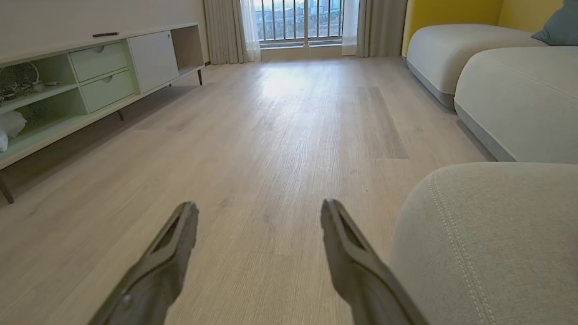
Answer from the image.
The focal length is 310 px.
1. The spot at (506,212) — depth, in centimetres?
36.4 cm
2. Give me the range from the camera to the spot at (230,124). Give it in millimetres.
1724 mm
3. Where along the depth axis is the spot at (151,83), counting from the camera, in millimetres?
1827 mm
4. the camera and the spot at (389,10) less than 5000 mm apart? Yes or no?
yes
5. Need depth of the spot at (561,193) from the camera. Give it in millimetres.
380 mm
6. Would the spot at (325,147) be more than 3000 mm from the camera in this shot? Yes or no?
no
